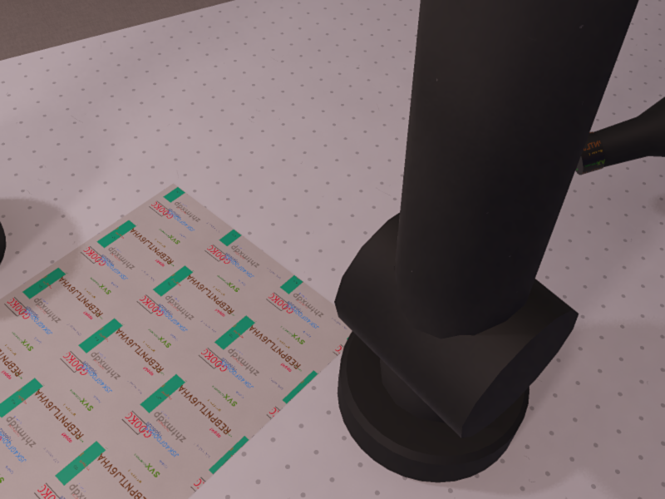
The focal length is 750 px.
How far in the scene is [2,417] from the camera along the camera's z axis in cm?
48.4

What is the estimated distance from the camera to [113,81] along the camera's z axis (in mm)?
704

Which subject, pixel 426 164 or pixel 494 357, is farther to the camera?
pixel 494 357

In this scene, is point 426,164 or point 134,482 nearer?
point 426,164

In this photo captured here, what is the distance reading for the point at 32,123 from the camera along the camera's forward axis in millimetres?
662

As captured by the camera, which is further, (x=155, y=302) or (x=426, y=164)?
(x=155, y=302)

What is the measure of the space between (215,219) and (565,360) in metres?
0.289

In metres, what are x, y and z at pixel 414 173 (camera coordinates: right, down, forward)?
(0.035, -0.032, 0.316)

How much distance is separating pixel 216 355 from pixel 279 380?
0.159 ft

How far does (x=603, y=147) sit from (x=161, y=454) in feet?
1.270

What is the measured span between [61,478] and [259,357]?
0.147 m

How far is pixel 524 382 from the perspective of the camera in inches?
17.13

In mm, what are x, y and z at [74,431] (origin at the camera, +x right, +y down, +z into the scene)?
(-166, 117, 481)

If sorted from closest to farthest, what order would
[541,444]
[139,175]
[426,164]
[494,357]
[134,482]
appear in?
1. [426,164]
2. [494,357]
3. [134,482]
4. [541,444]
5. [139,175]

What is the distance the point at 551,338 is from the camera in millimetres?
406

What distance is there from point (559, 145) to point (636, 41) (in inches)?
23.59

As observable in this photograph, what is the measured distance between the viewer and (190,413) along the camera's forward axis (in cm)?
49.3

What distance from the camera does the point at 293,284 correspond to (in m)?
0.565

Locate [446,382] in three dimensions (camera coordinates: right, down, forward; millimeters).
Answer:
(59, 69, 388)

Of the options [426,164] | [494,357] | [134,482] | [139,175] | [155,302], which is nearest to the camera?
[426,164]

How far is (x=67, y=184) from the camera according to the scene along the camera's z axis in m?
0.618

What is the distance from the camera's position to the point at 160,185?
623 mm
